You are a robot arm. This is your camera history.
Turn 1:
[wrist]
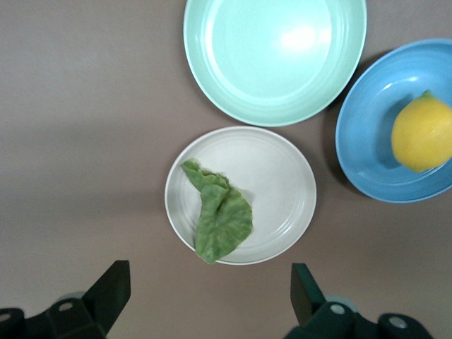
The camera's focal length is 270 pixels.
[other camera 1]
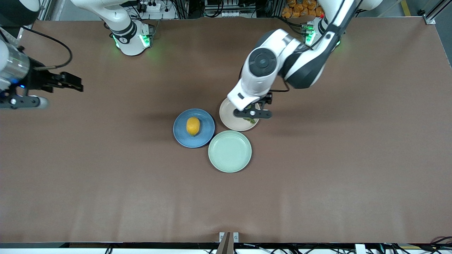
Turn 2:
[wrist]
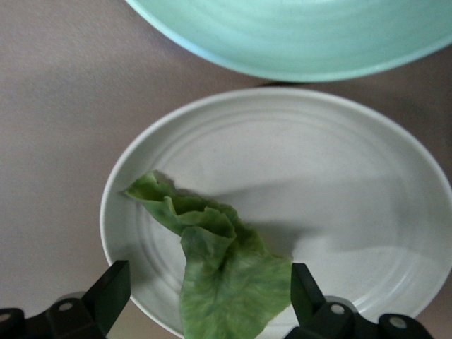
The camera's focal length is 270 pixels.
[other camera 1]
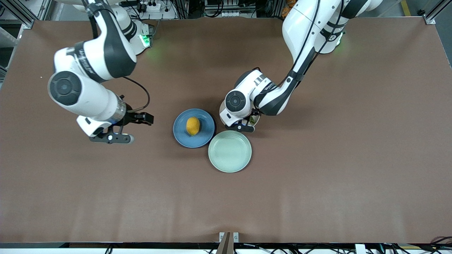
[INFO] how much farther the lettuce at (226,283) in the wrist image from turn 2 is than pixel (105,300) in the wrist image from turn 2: 2.2 inches
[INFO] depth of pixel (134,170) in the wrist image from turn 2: 6.0 inches
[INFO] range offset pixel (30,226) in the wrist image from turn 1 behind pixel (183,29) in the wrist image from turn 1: 4.2 inches
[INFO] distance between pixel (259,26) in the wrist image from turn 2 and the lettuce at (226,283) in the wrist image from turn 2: 5.9 inches
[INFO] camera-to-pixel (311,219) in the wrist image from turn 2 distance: 6.6 inches
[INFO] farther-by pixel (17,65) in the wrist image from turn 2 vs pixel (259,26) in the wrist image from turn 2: 1.4 inches
